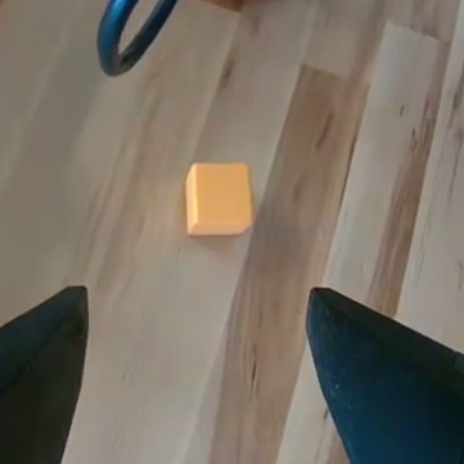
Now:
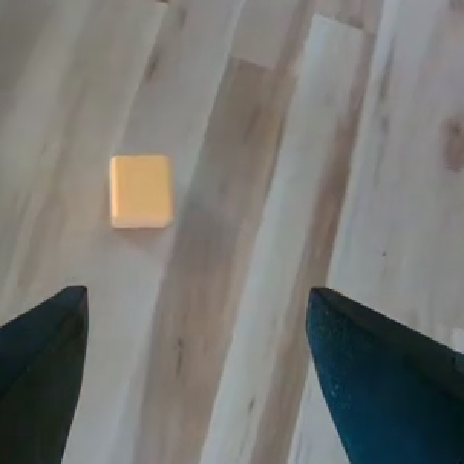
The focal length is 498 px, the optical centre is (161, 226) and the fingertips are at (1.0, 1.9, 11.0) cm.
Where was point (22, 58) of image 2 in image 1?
[99, 67]
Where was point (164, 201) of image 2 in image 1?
[244, 209]
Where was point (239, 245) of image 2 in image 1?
[313, 254]
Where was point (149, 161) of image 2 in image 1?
[229, 169]
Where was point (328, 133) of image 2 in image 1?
[402, 144]
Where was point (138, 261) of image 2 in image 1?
[214, 268]
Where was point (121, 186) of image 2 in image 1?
[200, 194]
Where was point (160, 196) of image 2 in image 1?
[239, 204]
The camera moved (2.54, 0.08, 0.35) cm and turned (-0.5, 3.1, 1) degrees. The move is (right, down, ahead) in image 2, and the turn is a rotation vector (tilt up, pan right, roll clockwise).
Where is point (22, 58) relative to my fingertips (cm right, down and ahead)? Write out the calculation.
Match in image 1: (99, 67)
Lens distortion: small
Corrected for the turn = (99, 67) rotated by (0.5, -3.1, -1) degrees = (68, 62)
Parallax in x = 68 - 22 = 46 px
Pixels from centre = 68 - 161 = -93 px
Depth = (focal length × move right - pixels from centre × move ahead) / parallax = (498 × 2.54 - (-93) × 0.35) / 46 = (1264.92 - (-32.55)) / 46 = 1297.47 / 46 = 28.2 cm
Right of the camera = (x - centre x) × depth / focal length = (22 - 161) × 28.2 / 498 = -7.9 cm
Down from the camera = (y - centre y) × depth / focal length = (58 - 226) × 28.2 / 498 = -9.5 cm
From the fingertips = (right, down, depth) - fingertips = (-7.9, -9.5, 28.2) - (1.0, 1.9, 11.0) = (-8.9, -11.4, 17.2) cm
Is that point where the fingertips would close? no
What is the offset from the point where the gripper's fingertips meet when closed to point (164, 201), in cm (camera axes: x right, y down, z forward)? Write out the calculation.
Match in image 1: (244, 209)
Lens distortion: small
Corrected for the turn = (244, 209) rotated by (0.5, -3.1, -1) degrees = (216, 204)
Parallax in x = 216 - 164 = 52 px
Pixels from centre = 216 - 161 = 55 px
Depth = (focal length × move right - pixels from centre × move ahead) / parallax = (498 × 2.54 - 55 × 0.35) / 52 = (1264.92 - 19.25) / 52 = 1245.67 / 52 = 24.0 cm
Right of the camera = (x - centre x) × depth / focal length = (164 - 161) × 24.0 / 498 = 0.1 cm
Down from the camera = (y - centre y) × depth / focal length = (201 - 226) × 24.0 / 498 = -1.2 cm
From the fingertips = (right, down, depth) - fingertips = (0.1, -1.2, 24.0) - (1.0, 1.9, 11.0) = (-0.9, -3.1, 13.0) cm
Is that point where the fingertips would close? no
